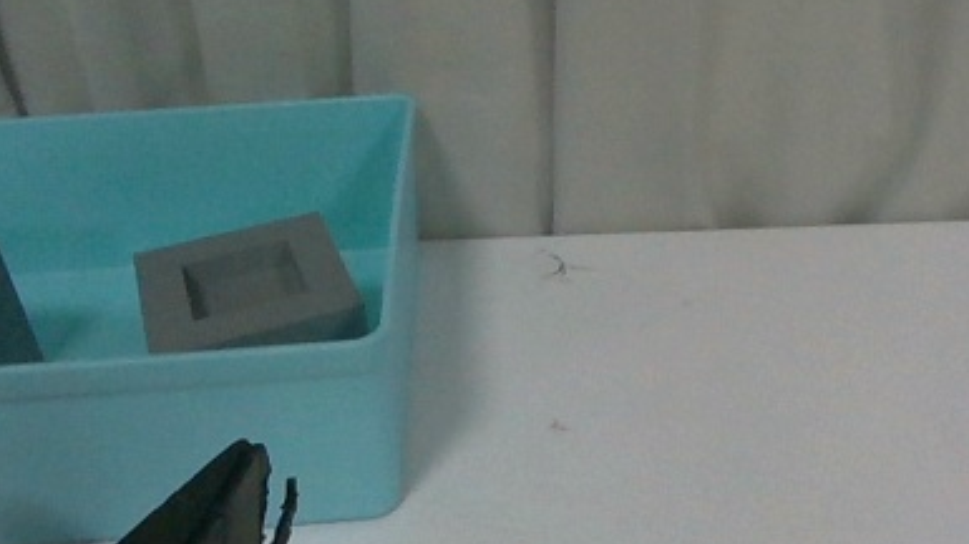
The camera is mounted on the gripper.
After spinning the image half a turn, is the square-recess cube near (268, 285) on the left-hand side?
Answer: no
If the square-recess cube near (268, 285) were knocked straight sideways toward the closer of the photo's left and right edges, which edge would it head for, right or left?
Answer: left
